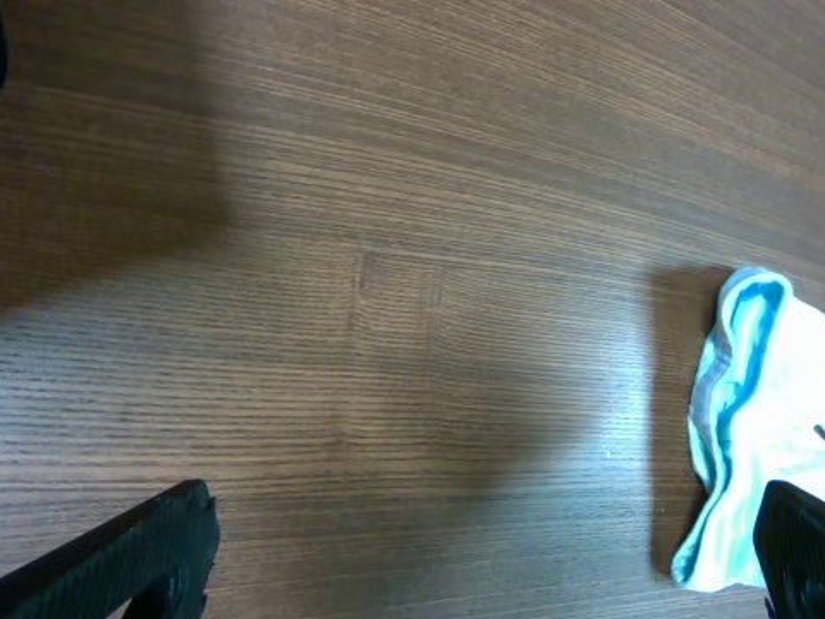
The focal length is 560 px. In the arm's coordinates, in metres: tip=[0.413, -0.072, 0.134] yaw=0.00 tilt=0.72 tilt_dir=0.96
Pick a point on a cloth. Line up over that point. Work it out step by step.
Cloth: pixel (801, 418)
Going straight down, the gripper lands at: (321, 429)
Gap right in the image ≈ 0.302 m
Gap up in the image ≈ -0.002 m
Image right, in the arm's axes = (cos(yaw), sin(yaw)) = (cos(0.00), sin(0.00)) = (1.000, 0.000)
Image up, in the arm's axes = (-sin(yaw), cos(yaw)) = (0.000, 1.000)
Move = gap right × image right + gap up × image up = 0.302 × (1.000, 0.000) + (-0.002) × (0.000, 1.000) = (0.302, -0.002) m
Goal = tip + move = (0.413, -0.072) + (0.302, -0.002) = (0.715, -0.074) m
Length of the move = √(0.302² + (-0.002)²) = 0.302 m
Lined up to begin with (within 0.02 m)? 0.302 ≥ 0.02, so no
